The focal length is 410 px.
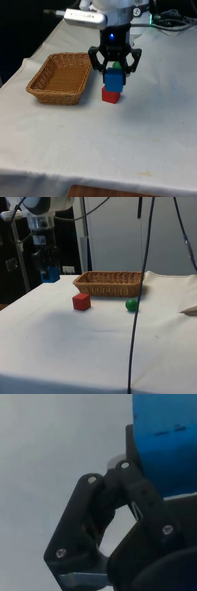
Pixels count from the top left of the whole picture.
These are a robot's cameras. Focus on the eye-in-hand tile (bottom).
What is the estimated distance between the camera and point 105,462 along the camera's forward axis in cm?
43.5

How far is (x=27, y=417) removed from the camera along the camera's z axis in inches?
15.95

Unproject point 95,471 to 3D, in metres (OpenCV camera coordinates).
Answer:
(-0.003, -0.022, 0.444)

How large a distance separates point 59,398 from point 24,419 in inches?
1.68

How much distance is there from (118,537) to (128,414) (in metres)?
0.174

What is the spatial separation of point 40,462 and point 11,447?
0.107 ft

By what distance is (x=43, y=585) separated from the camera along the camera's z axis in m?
0.584

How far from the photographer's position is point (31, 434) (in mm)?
418

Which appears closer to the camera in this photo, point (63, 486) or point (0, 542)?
point (63, 486)

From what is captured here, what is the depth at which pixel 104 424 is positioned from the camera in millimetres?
405

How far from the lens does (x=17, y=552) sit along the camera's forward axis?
539mm

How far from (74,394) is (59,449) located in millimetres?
65

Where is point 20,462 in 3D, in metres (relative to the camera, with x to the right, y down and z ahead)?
(-0.080, -0.032, 0.442)

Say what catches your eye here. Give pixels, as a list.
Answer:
- blue cube (179, 435)

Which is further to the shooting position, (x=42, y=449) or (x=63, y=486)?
(x=63, y=486)

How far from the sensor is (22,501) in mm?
480

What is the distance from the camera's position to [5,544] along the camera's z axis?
531 millimetres
